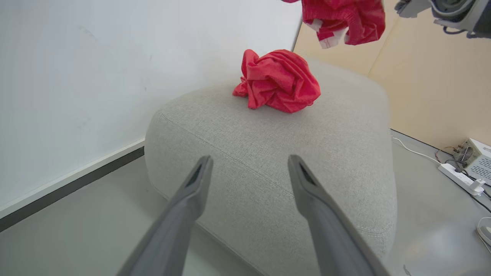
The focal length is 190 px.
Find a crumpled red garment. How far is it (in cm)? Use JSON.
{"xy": [278, 80], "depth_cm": 37.3}
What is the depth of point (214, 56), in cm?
80.8
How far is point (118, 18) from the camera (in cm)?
45.4
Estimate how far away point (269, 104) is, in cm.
43.8
